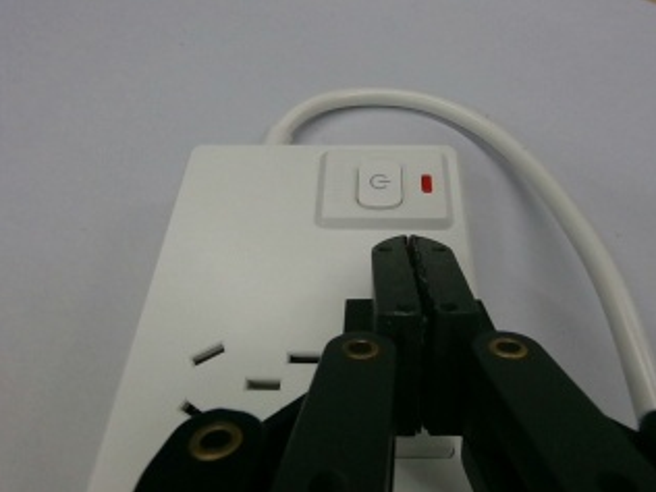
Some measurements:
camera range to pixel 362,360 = 6.7 cm
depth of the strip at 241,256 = 12.3 cm
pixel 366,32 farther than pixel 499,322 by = 8.5 cm
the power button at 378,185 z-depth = 12.9 cm
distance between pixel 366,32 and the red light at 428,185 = 12.4 cm
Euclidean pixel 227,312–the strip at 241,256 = 1.6 cm
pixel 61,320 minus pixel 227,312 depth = 3.1 cm
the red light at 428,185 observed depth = 12.9 cm
